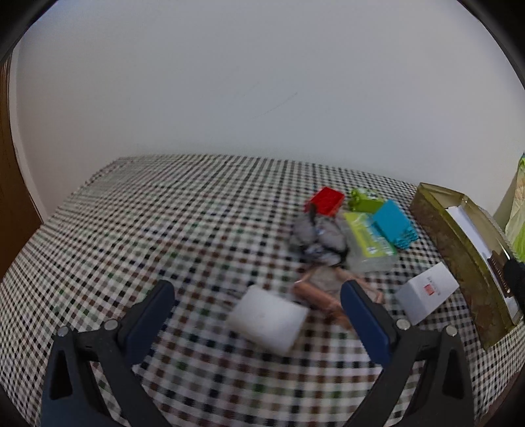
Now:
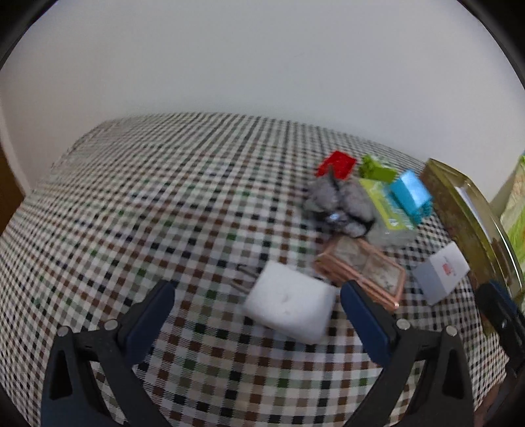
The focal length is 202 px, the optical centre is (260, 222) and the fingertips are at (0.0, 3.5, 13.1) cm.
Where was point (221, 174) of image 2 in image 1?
[221, 214]
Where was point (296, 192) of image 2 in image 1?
[284, 228]
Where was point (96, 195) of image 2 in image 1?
[113, 227]
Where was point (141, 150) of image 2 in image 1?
[153, 190]
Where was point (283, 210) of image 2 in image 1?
[271, 245]
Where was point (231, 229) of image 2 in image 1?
[225, 260]
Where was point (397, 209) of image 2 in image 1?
[379, 238]
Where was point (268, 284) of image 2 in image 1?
[251, 304]
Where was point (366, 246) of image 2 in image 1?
[343, 273]
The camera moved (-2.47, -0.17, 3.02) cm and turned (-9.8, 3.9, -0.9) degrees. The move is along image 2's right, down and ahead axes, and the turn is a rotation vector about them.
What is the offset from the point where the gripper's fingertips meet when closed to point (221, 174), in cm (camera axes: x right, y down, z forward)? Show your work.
Match in image 1: (221, 214)
Lens distortion: small
With the camera's turn undone = (221, 214) rotated by (9.8, -3.9, 0.9) degrees = (206, 178)
Disparity in x = 206 − 221 = -15 px
Pixels from centre = 206 − 260 = -54 px
Depth = (focal length × move right − pixels from centre × move ahead) / disparity = (202 × (-2.47) − (-54) × 3.02) / (-15) = (-498.94 − (-163.08)) / (-15) = -335.86 / (-15) = 22.4 cm
Right of the camera ≈ -4.5 cm
Down from the camera ≈ -5.5 cm
From the fingertips = (right, down, depth) − fingertips = (-4.5, -5.5, 22.4) − (0.0, 3.5, 13.1) = (-4.5, -9.0, 9.3) cm
Between the fingers? no
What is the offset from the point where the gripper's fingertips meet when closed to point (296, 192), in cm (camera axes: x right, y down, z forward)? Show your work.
Match in image 1: (284, 228)
Lens distortion: small
With the camera's turn undone = (284, 228) rotated by (9.8, -3.9, 0.9) degrees = (270, 194)
Disparity in x = 270 − 296 = -26 px
Pixels from centre = 270 − 260 = 10 px
Depth = (focal length × move right − pixels from centre × move ahead) / disparity = (202 × (-2.47) − 10 × 3.02) / (-26) = (-498.94 − 30.2) / (-26) = -529.14 / (-26) = 20.4 cm
Right of the camera = (x − centre x) × depth / focal length = (296 − 260) × 20.4 / 202 = 3.6 cm
Down from the camera = (y − centre y) × depth / focal length = (192 − 222) × 20.4 / 202 = -3.0 cm
From the fingertips = (right, down, depth) − fingertips = (3.6, -3.0, 20.4) − (0.0, 3.5, 13.1) = (3.6, -6.5, 7.3) cm
Between the fingers? no
